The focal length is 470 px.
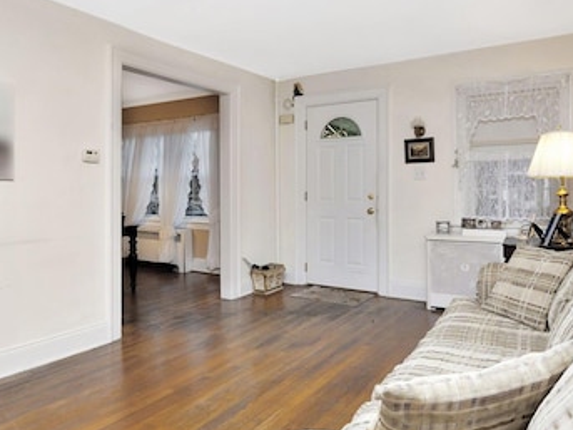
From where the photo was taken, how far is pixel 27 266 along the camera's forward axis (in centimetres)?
295

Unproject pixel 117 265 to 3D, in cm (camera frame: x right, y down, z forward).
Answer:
(-125, 37, 347)

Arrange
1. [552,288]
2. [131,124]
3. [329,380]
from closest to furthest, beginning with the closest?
[552,288] < [329,380] < [131,124]

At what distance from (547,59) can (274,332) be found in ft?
10.5

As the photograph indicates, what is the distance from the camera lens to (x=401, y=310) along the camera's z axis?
166 inches

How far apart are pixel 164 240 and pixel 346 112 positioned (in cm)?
322

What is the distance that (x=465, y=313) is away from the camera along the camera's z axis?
7.79ft

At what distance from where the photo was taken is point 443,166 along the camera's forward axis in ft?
14.4

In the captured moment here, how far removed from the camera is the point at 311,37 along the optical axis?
3.89 m

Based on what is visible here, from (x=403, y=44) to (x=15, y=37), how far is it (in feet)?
9.73

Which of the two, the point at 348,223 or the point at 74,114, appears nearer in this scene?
the point at 74,114

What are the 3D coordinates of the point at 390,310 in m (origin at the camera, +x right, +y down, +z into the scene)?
(0.94, 0.86, 4.21)

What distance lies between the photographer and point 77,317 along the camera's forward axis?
3.24 m

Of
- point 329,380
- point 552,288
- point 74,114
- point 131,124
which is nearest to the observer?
point 552,288

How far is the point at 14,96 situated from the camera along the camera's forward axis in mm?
2860

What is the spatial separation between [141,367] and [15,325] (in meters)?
0.80

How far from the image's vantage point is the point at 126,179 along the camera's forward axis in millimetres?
7218

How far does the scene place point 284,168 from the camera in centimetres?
534

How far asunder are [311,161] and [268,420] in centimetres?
338

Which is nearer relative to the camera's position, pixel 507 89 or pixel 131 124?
pixel 507 89

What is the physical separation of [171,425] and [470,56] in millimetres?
3880

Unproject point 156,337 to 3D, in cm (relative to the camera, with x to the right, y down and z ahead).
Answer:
(-98, 92, 352)

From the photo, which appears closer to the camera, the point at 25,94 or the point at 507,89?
the point at 25,94
